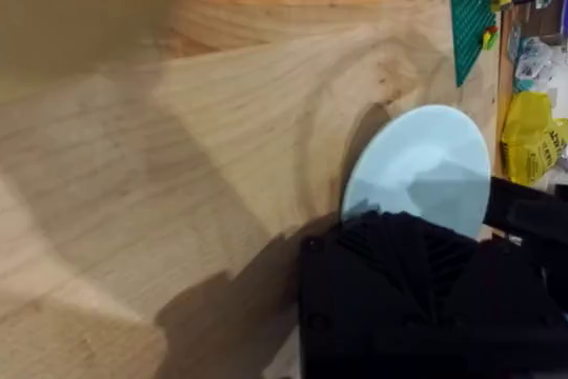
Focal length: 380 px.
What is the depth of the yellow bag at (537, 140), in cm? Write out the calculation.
True span ≈ 25.3 cm
Opposite edges: (504, 130), (562, 148)
Span in pixels = sqrt((562 - 504)^2 + (148 - 130)^2) = 61 px
Depth = focal length * true span / span in pixels = 380 * 25.3 / 61 = 157.6 cm
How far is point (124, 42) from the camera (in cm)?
9.7
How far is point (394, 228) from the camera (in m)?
0.169
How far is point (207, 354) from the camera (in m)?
0.131
